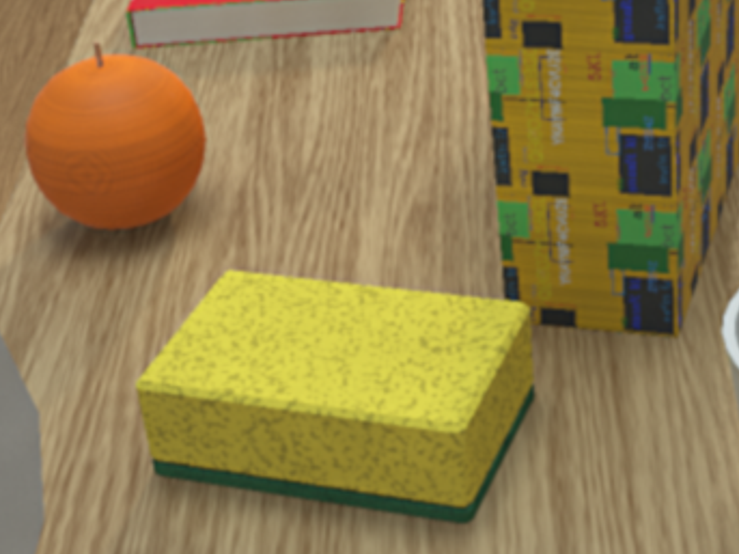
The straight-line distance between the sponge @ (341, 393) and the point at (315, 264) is 14.9 cm.
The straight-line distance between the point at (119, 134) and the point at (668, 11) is 23.1 cm.
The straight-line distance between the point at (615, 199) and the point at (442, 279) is 9.4 cm.
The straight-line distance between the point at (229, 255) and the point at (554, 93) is 17.2 cm.
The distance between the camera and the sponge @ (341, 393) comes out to 55.5 cm.
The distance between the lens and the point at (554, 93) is 59.4 cm.
